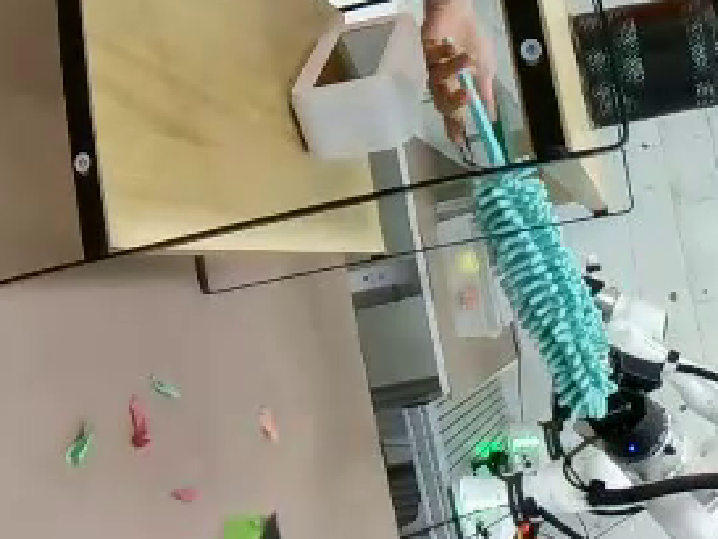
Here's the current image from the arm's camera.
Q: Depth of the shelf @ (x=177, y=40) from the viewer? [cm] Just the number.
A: 45.0
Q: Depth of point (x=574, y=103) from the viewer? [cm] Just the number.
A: 33.2
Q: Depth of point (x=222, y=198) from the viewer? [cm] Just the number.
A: 46.5
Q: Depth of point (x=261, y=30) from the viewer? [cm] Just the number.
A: 56.2
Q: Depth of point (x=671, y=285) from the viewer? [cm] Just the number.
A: 357.9
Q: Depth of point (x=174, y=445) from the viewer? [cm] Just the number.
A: 68.6
